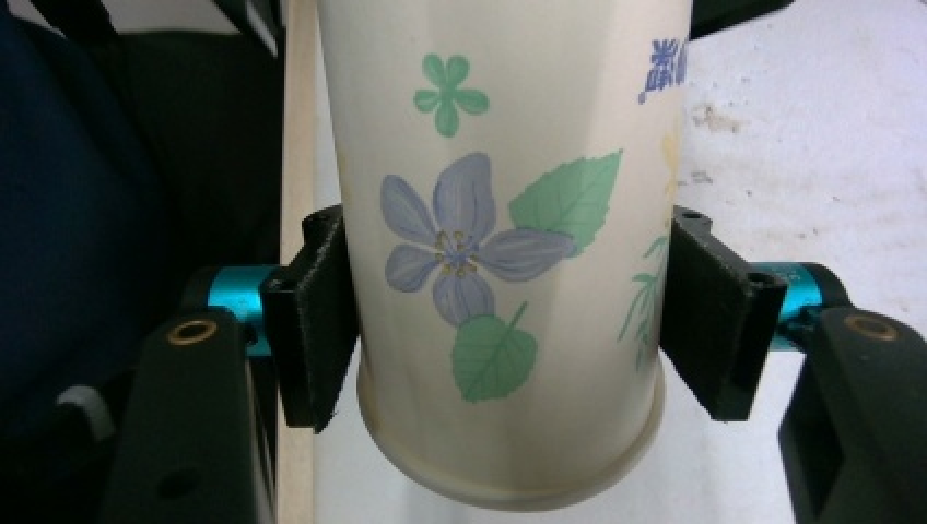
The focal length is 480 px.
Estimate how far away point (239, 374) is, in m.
0.062
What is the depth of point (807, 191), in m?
0.202
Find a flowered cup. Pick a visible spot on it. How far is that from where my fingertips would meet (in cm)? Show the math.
Where the fingertips would meet: at (500, 289), depth ≈ 11.2 cm
Flowered cup: at (506, 99), depth ≈ 6.4 cm
Forward = object depth - fingertip depth = 6.4 - 11.2 = -4.8 cm
Right of the fingertips ≈ -0.3 cm
Down from the fingertips ≈ -2.8 cm
Distance = √(forward² + right² + down²) = √((-4.8)² + (-0.3)² + (-2.8)²) = 5.6 cm
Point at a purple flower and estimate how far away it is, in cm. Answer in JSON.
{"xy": [455, 252], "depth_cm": 7.3}
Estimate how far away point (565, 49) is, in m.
0.062
